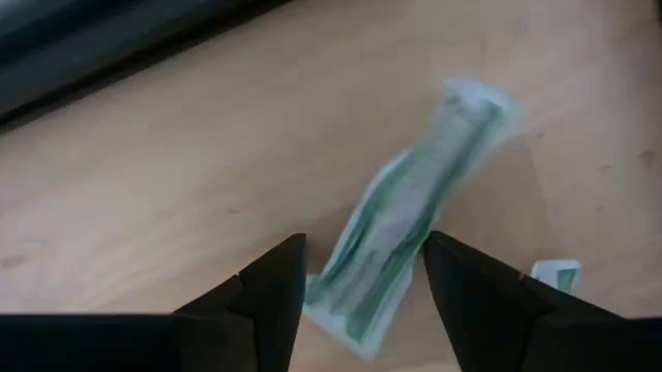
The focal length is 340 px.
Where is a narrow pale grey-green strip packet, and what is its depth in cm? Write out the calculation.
Location: (415, 223)
Edges: (331, 334), (481, 84)
Size in pixels = √((481 - 331)² + (334 - 84)²) = 292 px
True size ≈ 9.7 cm
Depth = focal length × true size / size in pixels = 340 × 9.7 / 292 = 11.3 cm
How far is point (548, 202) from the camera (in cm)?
11.0
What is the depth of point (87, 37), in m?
0.098
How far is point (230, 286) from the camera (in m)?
0.069
